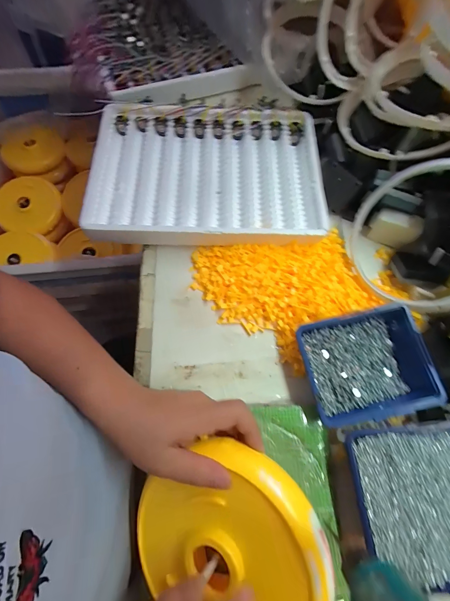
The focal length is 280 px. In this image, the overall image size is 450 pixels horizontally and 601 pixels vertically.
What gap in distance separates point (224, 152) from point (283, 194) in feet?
0.419

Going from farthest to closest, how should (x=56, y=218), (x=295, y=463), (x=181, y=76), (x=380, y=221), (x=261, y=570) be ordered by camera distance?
(x=56, y=218)
(x=181, y=76)
(x=380, y=221)
(x=295, y=463)
(x=261, y=570)

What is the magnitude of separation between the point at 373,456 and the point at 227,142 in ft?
1.634

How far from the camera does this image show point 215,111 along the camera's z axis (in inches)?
18.22

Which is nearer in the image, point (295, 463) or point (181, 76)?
point (295, 463)

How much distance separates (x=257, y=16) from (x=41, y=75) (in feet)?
2.165

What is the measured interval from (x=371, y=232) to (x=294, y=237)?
13.1 cm

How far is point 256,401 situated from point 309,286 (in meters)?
0.169

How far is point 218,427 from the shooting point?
24.2 centimetres

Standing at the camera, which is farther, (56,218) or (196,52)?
(56,218)

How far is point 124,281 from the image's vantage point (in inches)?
28.17

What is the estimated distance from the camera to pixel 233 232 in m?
0.382

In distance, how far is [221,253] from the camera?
40.4 cm

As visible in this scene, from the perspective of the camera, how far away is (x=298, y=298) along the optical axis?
1.258 feet

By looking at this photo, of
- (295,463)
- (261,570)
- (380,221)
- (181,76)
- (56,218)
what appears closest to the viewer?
(261,570)

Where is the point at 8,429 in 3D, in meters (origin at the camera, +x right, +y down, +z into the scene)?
(-0.181, 0.107, 0.231)

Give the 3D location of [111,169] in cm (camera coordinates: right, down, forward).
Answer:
(-17.8, -20.5, 43.4)

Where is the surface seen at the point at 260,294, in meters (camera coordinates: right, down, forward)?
(0.049, -0.009, 0.387)

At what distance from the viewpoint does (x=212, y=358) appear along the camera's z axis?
37.8 cm

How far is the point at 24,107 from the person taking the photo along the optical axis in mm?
844

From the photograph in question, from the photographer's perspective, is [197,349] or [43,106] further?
[43,106]

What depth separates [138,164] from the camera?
451 mm

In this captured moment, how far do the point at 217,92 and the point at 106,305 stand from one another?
0.604m
